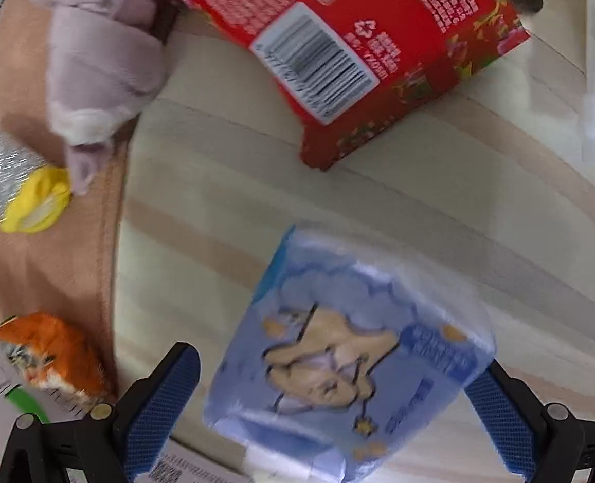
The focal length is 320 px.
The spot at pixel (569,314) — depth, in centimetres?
~9.5 cm.

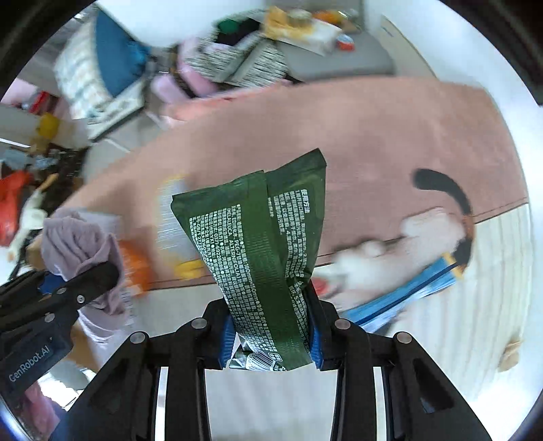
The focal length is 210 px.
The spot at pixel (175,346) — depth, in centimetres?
~6.0 cm.

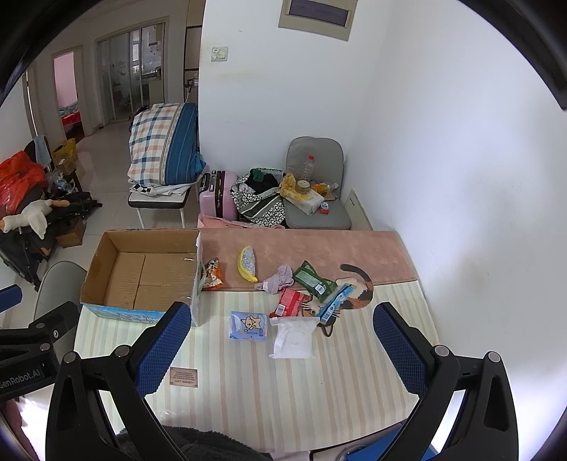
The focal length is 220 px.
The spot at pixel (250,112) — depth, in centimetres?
~110.0 cm.

